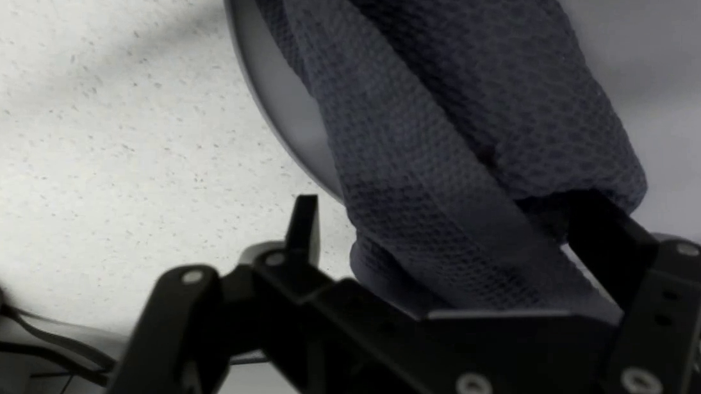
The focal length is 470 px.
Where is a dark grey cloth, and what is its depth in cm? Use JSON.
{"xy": [417, 21], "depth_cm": 14.8}
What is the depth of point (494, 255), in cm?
15.3
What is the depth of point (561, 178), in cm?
13.9
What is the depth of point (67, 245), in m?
0.346
